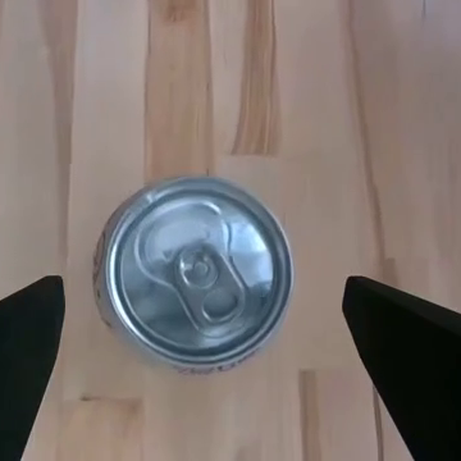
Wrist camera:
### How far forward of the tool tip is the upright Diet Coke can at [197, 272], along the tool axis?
0.4in

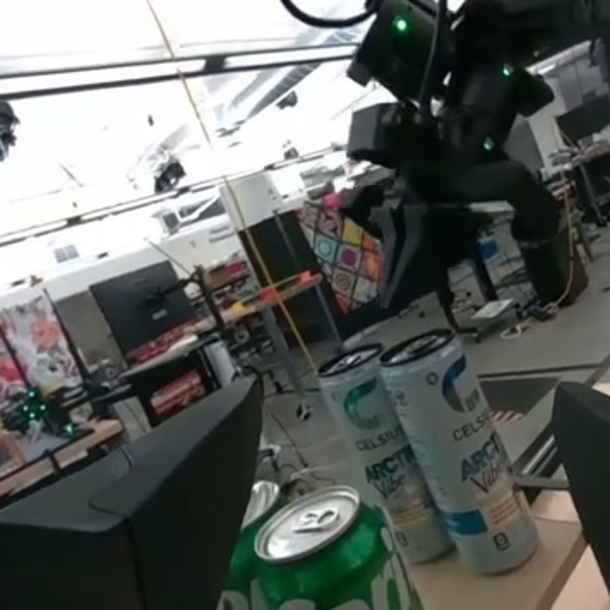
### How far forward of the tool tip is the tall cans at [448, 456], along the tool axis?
7.3in

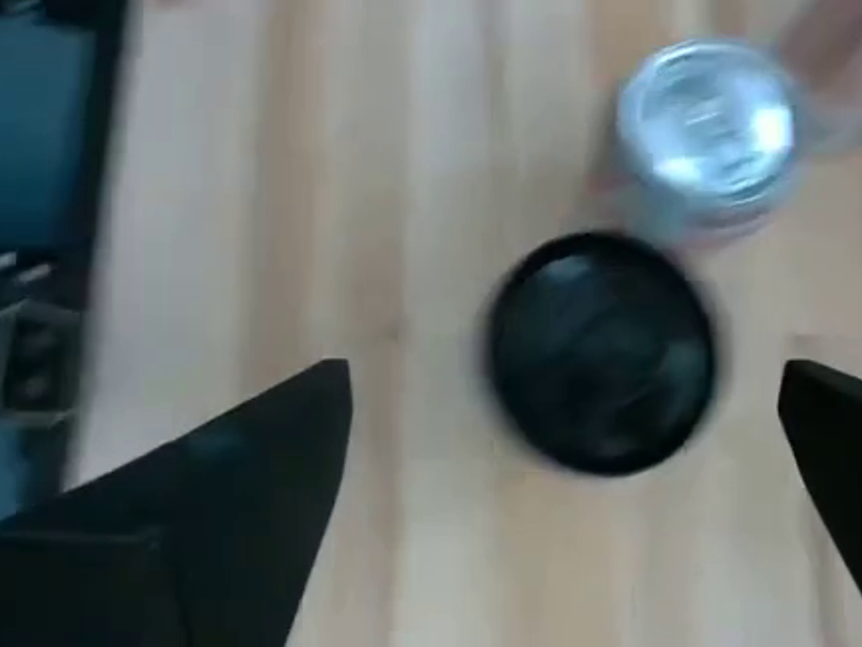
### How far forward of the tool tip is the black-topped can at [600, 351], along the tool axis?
1.2in

